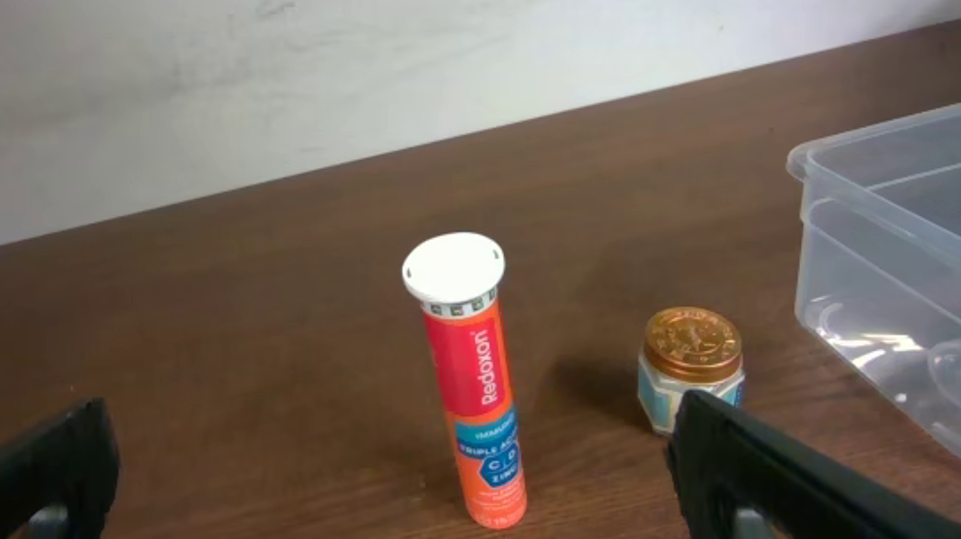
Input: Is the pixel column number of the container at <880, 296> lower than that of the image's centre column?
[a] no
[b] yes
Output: a
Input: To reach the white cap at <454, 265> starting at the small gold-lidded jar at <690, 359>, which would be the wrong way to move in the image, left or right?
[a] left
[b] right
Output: b
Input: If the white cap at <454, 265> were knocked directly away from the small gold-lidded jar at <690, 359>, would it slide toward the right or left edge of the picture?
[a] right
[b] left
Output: b
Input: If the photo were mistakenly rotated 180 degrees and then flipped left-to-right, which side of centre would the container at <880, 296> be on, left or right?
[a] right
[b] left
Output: a
